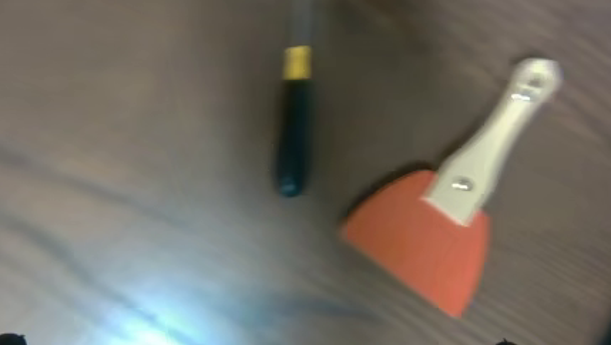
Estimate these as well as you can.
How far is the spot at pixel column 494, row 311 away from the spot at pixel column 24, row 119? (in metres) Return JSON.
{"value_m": 0.346}
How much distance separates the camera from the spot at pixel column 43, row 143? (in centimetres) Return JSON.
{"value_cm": 29.2}
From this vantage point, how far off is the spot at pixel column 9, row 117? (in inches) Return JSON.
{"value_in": 11.4}
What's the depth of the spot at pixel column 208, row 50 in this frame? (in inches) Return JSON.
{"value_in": 12.4}
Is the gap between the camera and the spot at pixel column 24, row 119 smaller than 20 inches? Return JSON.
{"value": true}
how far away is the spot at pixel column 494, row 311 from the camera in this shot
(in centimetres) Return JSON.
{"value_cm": 33.0}
